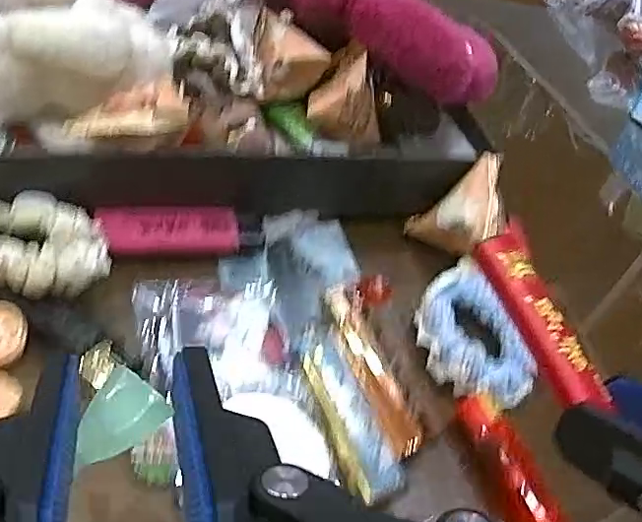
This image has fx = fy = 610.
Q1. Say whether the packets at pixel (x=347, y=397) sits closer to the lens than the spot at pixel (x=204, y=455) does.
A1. Nope

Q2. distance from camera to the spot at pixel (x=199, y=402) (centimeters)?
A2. The camera is 10.1cm from the spot at pixel (x=199, y=402).

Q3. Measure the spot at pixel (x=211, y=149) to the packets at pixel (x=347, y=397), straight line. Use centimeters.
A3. My estimate is 12.0cm.

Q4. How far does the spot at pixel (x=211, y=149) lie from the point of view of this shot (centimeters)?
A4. It's roughly 25.9cm from the lens.

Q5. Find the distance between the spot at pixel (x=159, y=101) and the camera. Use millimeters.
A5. Its depth is about 244mm.

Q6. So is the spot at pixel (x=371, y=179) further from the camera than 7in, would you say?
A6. Yep

